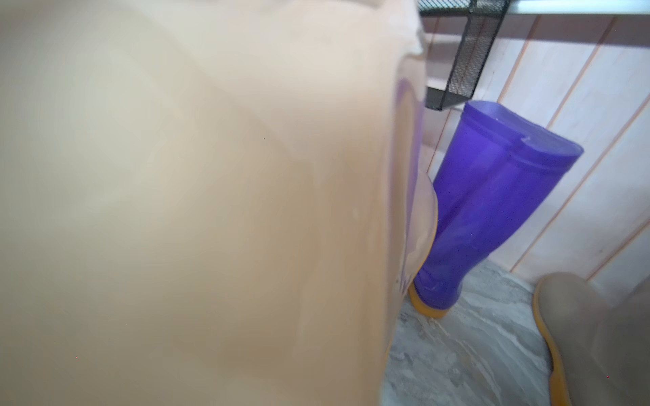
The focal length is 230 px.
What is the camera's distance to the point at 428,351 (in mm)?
318

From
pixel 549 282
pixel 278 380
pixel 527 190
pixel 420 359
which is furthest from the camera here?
pixel 549 282

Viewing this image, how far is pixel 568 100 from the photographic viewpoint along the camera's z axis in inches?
12.93

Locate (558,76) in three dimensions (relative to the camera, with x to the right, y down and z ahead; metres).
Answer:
(0.357, -0.166, 0.328)

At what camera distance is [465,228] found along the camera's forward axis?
9.91 inches

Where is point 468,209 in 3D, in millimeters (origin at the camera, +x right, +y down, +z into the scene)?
(166, 9, 240)

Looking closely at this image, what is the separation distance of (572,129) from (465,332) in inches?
12.62

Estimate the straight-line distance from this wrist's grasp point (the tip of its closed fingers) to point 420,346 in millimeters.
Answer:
310

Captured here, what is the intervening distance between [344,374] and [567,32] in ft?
1.591

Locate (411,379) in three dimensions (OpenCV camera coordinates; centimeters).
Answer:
(12.9, 21.6, 29.3)

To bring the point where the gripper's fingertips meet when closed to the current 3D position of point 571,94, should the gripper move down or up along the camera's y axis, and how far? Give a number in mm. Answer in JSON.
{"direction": "up", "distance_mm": 192}

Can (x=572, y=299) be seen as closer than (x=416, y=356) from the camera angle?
No

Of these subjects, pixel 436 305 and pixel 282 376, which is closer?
pixel 282 376

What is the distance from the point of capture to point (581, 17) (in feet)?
0.974

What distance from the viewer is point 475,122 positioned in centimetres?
23.2

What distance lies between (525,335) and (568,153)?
0.289m

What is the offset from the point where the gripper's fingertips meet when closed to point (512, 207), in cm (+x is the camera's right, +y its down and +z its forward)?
(19.1, -4.5, 12.1)

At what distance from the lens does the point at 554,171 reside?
19.0cm

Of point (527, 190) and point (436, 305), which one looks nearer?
point (527, 190)

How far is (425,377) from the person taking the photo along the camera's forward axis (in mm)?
295

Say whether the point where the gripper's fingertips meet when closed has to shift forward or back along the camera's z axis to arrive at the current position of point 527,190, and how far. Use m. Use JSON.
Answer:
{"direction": "forward", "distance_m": 0.107}

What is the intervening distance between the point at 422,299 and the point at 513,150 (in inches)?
9.23

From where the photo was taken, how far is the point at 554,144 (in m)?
0.194

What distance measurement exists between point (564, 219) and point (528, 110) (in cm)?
17.5

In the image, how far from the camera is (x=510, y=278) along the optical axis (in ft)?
1.336

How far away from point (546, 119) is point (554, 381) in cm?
34.0

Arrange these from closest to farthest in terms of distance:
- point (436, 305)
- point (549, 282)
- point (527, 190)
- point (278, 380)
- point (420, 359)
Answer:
point (278, 380) < point (527, 190) < point (420, 359) < point (436, 305) < point (549, 282)
